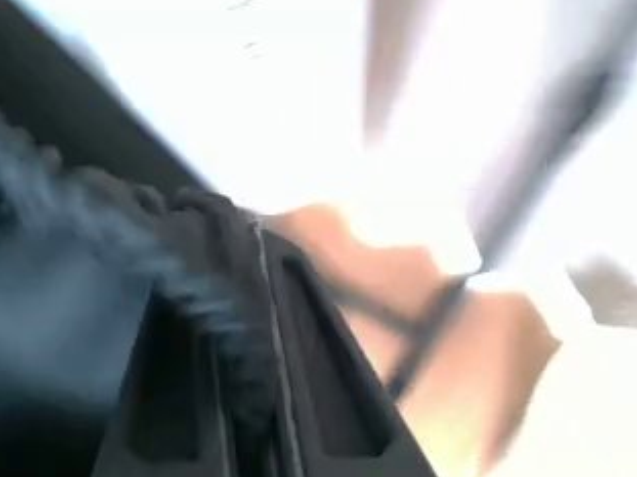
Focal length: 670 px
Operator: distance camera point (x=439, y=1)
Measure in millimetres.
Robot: 811 millimetres
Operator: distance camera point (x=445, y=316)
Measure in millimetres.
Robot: 1295 millimetres
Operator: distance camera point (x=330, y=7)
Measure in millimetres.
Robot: 725 millimetres
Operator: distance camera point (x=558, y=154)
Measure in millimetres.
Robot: 955 millimetres
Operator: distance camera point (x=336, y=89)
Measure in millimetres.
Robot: 873 millimetres
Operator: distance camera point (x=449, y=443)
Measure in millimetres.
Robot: 1188 millimetres
